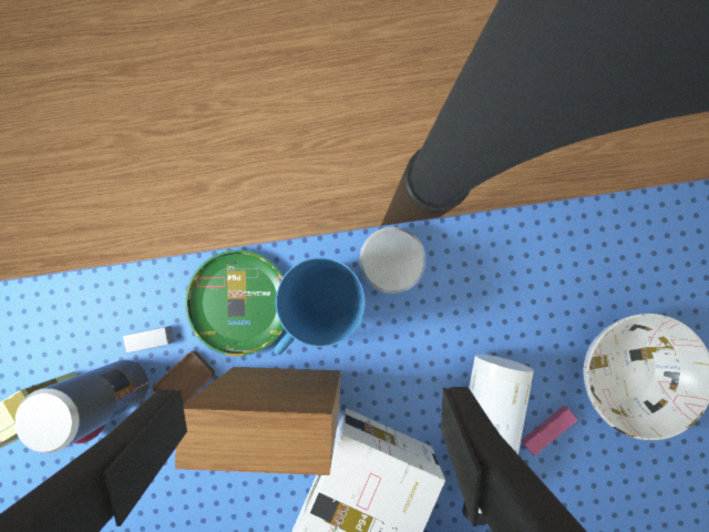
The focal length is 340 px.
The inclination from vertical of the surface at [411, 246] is 89 deg.
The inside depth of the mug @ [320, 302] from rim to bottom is 118 mm.
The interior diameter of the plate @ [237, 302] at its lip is 135 mm.
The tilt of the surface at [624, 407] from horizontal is 47 deg.
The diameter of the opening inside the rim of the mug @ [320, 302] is 88 mm.
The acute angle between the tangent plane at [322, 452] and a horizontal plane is 0 deg.
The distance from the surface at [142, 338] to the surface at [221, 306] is 109 mm.
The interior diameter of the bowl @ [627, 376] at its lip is 146 mm.
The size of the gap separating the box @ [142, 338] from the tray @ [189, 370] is 25 mm.
